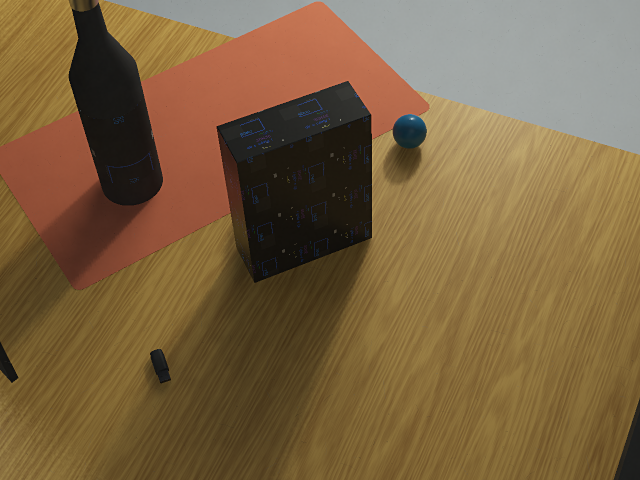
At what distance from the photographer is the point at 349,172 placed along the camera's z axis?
3.827 feet

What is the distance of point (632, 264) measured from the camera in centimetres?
123.7

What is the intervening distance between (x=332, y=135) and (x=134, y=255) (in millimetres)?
309

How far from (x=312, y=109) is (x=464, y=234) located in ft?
0.877

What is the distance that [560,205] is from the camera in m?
1.295

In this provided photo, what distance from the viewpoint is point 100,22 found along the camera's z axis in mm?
1133

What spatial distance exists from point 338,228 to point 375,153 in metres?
0.165

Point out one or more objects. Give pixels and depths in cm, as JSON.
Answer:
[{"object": "box", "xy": [299, 179], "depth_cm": 114.0}, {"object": "plug", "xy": [160, 365], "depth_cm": 116.7}]

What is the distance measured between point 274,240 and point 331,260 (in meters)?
0.090

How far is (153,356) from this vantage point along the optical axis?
1175 millimetres

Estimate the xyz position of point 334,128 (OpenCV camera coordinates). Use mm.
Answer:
(15, -114, 1104)

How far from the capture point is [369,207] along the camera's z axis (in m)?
1.228

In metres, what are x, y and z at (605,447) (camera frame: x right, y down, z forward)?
(0.290, 0.210, 1.098)

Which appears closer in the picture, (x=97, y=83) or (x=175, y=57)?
(x=97, y=83)

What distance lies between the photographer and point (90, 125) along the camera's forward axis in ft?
3.997

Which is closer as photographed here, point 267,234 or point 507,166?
point 267,234

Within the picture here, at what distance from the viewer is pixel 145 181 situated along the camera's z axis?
1299mm

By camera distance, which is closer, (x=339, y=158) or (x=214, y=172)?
(x=339, y=158)
